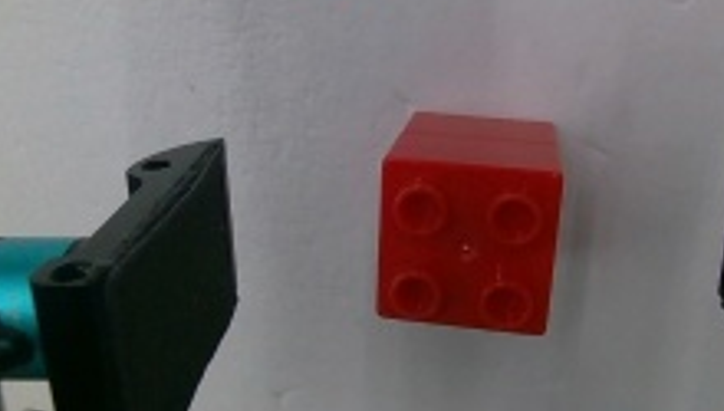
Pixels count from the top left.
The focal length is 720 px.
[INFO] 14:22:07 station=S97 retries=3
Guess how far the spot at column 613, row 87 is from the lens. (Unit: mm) Relative to the camera, the spot at column 613, row 87 sits at a depth of 139 mm.
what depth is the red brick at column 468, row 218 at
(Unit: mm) The distance between the lens and the red brick at column 468, row 218 is 118 mm.
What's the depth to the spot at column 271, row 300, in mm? The camera sees the spot at column 271, row 300 at a depth of 173 mm.
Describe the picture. A red toy brick sits against a plain pale surface, with a black gripper finger and a teal part at the left.
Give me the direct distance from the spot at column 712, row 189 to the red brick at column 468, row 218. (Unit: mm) distance from the spot at column 712, row 189 to the red brick at column 468, row 218 is roughly 59 mm
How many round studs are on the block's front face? There are four round studs.
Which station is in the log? The station is S97.
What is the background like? It is a plain, light grey or whitish surface.
